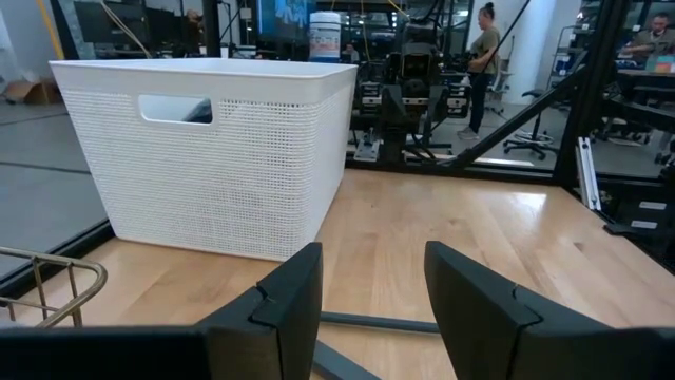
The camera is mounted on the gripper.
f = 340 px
Answer this for the image: the spot at (x=624, y=290) closer to the camera than the spot at (x=406, y=30)? yes
Is the spot at (x=157, y=318) less than 66 cm from the camera? yes
Distance of the spot at (x=186, y=306) from camera < 61 cm? yes
Can you tell how far the spot at (x=358, y=310) is from the camera? Reply in plain English. 34.3 cm from the camera.
What is the distance between the spot at (x=358, y=310) and the spot at (x=624, y=290), measured point to point? Reply in plain English. 31.3 cm or so.
Could you work out the distance between the spot at (x=575, y=147) and the spot at (x=373, y=152)? Reply in plain English. Roughly 40.9 cm in a straight line.
